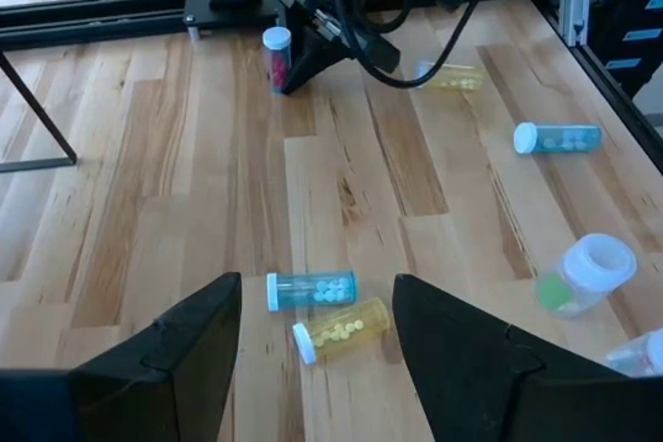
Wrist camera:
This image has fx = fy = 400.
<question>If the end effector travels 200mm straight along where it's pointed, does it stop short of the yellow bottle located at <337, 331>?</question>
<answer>no</answer>
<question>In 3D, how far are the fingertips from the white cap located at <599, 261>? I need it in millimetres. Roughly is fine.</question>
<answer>208mm</answer>
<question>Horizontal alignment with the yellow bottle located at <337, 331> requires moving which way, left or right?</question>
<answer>right</answer>
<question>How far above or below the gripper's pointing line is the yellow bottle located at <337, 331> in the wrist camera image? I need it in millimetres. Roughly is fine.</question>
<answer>down by 108mm</answer>
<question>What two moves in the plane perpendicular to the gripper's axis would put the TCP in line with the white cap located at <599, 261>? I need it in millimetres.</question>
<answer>right by 170mm / down by 44mm</answer>
